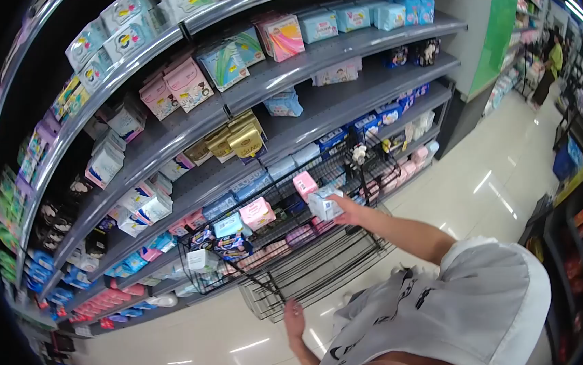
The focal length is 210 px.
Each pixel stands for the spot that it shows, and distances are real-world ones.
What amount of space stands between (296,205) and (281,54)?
2.410ft

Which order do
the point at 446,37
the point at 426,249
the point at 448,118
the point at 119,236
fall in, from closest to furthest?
the point at 426,249, the point at 119,236, the point at 446,37, the point at 448,118

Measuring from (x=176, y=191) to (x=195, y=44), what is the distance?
0.530 metres

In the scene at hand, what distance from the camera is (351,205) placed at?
56.2cm

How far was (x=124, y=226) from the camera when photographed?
23.48 inches

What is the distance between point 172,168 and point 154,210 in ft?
0.572

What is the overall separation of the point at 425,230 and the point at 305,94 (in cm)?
69.1

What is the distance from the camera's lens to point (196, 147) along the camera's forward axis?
68.5 centimetres

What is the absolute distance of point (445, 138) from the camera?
137.4cm

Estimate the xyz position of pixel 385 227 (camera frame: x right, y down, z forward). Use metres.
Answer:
(0.226, 0.112, 0.468)

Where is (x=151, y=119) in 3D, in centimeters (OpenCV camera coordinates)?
(-50.9, -21.9, 61.0)

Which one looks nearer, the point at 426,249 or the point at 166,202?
the point at 426,249

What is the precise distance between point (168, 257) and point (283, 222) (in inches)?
26.60

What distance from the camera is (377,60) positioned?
784 mm

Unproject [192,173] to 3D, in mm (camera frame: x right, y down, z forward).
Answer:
(-381, -31, 743)

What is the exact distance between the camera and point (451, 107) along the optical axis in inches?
45.84

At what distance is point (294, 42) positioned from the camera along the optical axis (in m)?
0.501

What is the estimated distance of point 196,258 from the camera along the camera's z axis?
0.710 meters

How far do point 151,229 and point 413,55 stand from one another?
1385 mm

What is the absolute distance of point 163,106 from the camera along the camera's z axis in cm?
52.9

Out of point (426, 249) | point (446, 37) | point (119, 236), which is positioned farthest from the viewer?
point (446, 37)

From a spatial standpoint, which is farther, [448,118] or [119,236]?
[448,118]

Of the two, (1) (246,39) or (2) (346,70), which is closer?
(1) (246,39)
